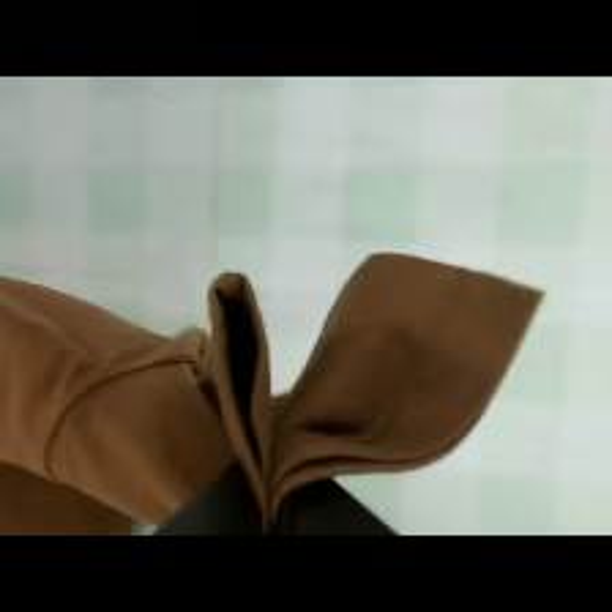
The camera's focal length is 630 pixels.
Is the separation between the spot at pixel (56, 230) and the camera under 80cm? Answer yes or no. yes
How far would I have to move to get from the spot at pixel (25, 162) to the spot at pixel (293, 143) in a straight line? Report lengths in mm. 174mm
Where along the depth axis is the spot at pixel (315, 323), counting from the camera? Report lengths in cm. 36.1cm
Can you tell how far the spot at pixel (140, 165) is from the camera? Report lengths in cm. 38.3cm
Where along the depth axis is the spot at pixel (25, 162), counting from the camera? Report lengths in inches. 15.8in
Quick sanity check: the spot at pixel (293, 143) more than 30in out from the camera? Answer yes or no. no
